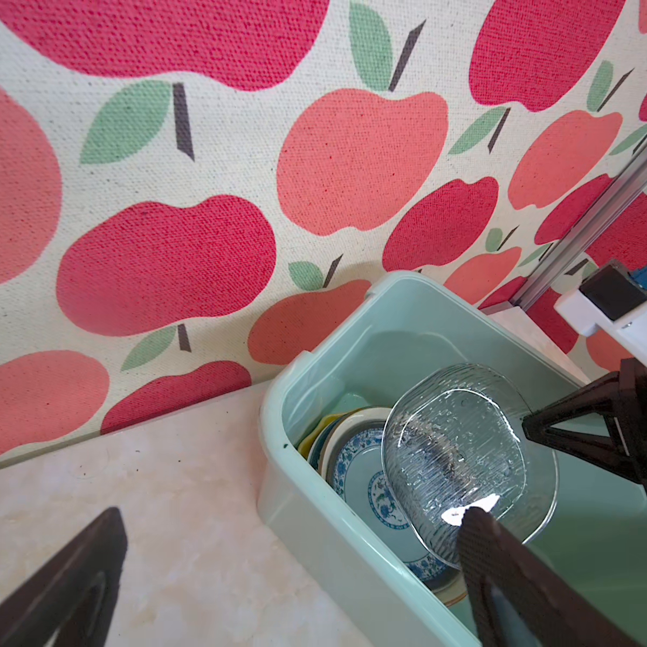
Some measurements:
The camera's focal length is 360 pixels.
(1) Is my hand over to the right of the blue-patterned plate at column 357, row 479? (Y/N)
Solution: N
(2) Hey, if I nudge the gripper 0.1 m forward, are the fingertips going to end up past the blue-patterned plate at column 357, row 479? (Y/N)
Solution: N
